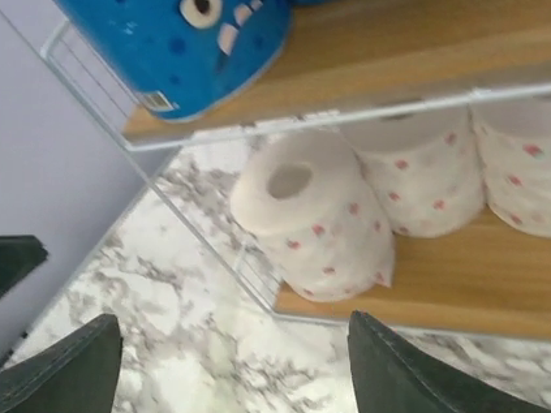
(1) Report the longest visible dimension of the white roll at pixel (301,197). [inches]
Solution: 5.9 inches.
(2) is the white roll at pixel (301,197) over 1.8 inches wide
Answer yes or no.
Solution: Yes.
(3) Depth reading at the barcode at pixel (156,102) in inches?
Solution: 11.1 inches.
